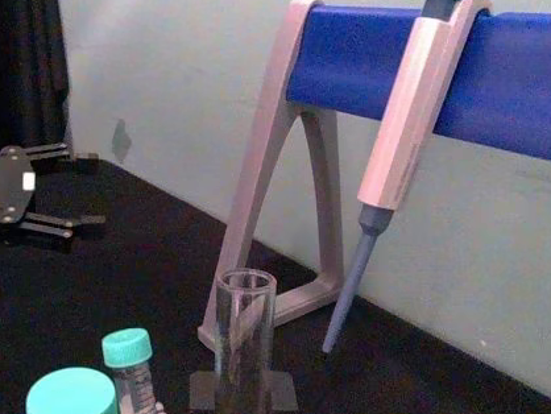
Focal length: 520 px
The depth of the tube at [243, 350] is 0.14 m.
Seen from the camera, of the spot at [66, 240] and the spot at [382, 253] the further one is the spot at [382, 253].
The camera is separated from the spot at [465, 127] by 0.29 m.
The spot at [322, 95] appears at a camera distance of 0.36 m.
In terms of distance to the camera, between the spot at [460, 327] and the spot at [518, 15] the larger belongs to the spot at [460, 327].
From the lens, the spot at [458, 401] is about 0.39 m away.
